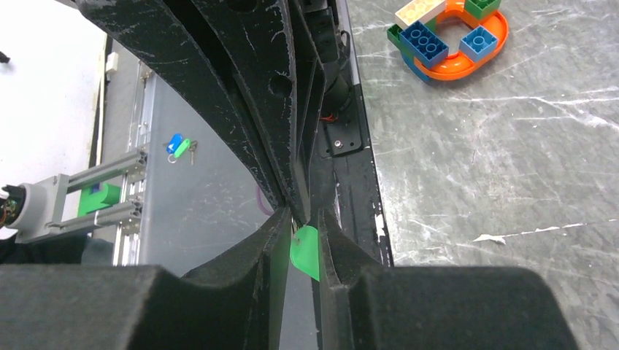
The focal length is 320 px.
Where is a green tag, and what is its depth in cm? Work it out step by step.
Pixel: (304, 244)
Endpoints: (303, 227), (305, 273)
Apparent size = √((305 - 303)² + (273 - 227)²) = 46 px
Physical size ≈ 2.3 cm
Depth = focal length × physical size / apparent size = 320 × 2.3 / 46 = 16.0 cm
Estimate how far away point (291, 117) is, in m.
0.115
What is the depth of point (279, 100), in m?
0.110
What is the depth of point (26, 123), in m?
1.955
